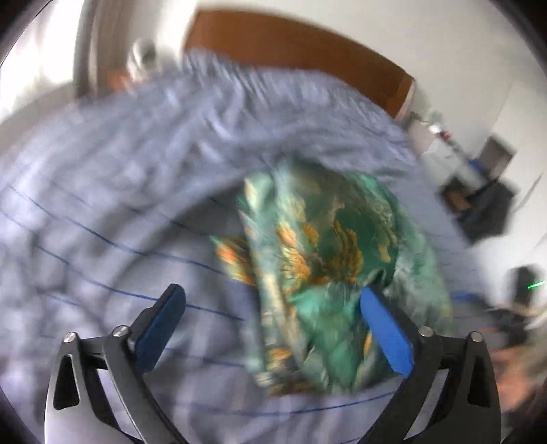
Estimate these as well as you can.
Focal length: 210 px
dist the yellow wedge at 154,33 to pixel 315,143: no yellow wedge in this image
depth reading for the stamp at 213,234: not in frame
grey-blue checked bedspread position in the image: 113,212
